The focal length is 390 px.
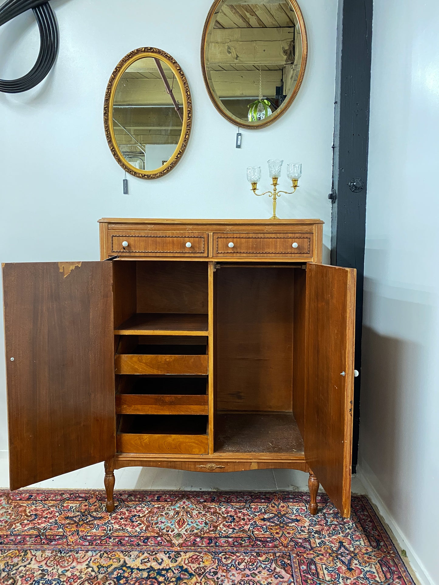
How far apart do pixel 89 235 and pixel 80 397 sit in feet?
3.20

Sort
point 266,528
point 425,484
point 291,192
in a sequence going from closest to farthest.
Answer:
point 425,484, point 266,528, point 291,192

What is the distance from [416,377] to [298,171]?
3.53 ft

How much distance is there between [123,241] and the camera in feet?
5.55

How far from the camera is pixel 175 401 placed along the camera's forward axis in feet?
5.80

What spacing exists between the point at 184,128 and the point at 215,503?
192 centimetres

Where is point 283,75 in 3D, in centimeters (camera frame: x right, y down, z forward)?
(34, -116, 207)

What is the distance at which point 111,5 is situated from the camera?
6.80 feet

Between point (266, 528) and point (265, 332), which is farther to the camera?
point (265, 332)

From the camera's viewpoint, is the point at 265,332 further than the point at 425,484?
Yes

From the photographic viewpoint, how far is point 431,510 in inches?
52.4

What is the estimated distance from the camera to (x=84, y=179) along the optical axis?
7.13ft

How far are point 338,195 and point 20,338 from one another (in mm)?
1638

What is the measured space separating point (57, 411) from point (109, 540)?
0.57 m

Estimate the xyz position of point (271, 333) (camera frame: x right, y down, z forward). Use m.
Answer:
(0.30, 0.24, 2.25)

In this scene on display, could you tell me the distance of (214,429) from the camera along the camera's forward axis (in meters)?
1.85

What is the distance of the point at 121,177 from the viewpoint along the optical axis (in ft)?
7.11

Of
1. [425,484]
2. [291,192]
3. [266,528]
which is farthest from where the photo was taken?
[291,192]

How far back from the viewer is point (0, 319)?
2.21 metres

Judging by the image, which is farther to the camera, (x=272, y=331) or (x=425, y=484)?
(x=272, y=331)

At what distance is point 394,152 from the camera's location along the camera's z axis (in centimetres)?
168

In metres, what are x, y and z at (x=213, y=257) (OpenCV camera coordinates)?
(-0.03, -0.15, 1.70)

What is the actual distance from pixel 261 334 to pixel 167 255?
0.83 metres
